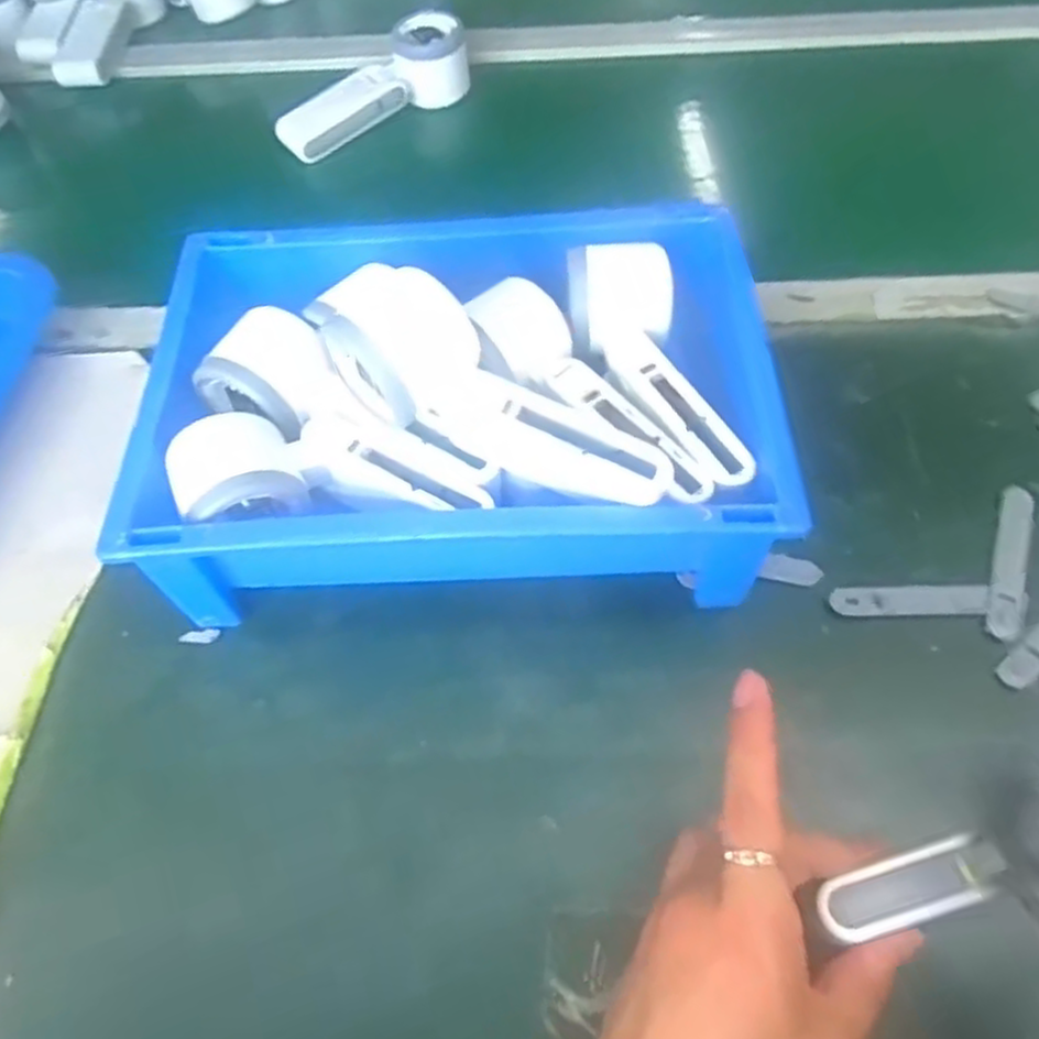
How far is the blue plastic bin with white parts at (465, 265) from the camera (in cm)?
43.4
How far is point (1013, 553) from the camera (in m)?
0.424
